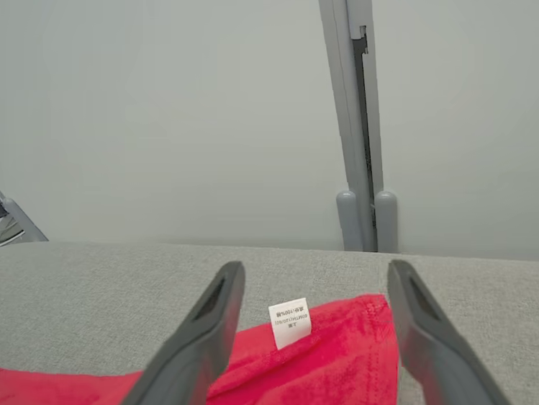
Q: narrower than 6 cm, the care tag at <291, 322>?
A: Yes.
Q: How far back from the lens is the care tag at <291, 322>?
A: About 23.6 cm.
